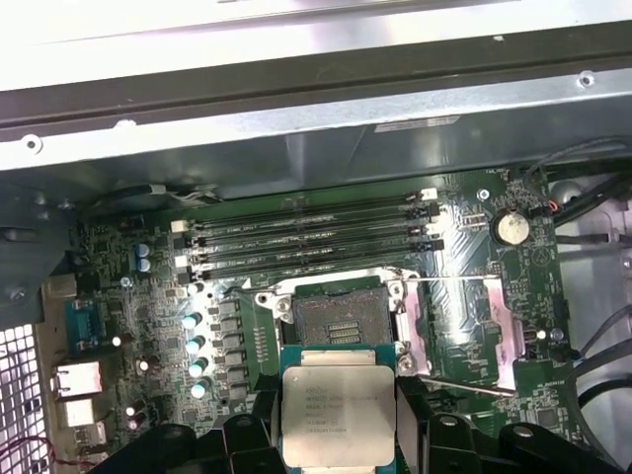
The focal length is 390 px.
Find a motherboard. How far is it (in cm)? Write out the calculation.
Pixel: (437, 267)
Edges: (70, 352), (564, 301)
Span in pixels = √((564 − 70)² + (352 − 301)²) = 497 px
Physical span ≈ 30.5 cm
Distance from the camera = focal length × physical span ÷ span in pixels = 390 × 30.5 ÷ 497 = 23.9 cm
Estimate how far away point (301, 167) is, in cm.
19.1
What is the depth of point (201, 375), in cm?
24.2
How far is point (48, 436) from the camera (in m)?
0.203
